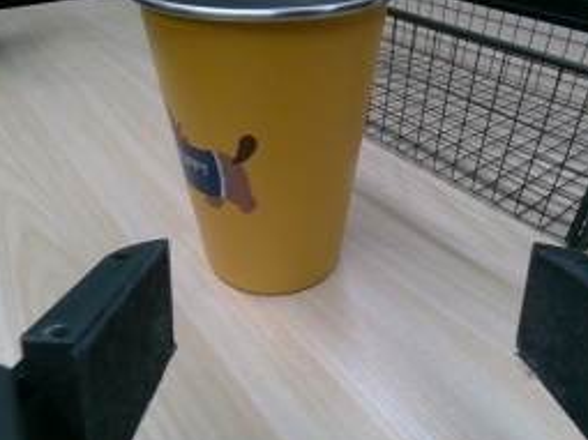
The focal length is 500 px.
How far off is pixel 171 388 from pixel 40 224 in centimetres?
12.3

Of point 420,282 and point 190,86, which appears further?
point 420,282

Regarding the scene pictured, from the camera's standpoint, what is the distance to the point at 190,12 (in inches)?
5.16

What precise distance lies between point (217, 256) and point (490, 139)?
19.8 centimetres

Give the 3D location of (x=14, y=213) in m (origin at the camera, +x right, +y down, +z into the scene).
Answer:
(-0.139, -0.003, 0.250)

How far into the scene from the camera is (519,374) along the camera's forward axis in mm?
172

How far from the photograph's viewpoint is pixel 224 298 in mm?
202

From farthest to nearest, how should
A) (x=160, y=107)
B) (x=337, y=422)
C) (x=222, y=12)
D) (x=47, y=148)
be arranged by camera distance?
(x=160, y=107), (x=47, y=148), (x=337, y=422), (x=222, y=12)

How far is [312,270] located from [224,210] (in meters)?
0.046

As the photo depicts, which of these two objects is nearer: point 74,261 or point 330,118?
point 330,118

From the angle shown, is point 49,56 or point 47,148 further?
point 49,56

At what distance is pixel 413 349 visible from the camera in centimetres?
18.1

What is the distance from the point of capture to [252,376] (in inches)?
6.76

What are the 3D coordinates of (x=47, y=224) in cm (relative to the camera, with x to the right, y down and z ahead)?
(-11.9, 0.2, 24.2)

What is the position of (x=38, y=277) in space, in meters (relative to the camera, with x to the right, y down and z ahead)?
(-0.109, 0.025, 0.212)

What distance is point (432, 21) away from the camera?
239 mm

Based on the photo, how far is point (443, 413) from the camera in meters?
0.160

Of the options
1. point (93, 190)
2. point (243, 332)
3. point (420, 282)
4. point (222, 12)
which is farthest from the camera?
point (93, 190)

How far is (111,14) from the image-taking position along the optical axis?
544 mm

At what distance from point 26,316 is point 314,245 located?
4.54 inches

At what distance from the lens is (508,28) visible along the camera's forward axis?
504 millimetres

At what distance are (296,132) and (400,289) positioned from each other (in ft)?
0.283

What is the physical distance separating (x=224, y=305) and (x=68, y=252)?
81 mm
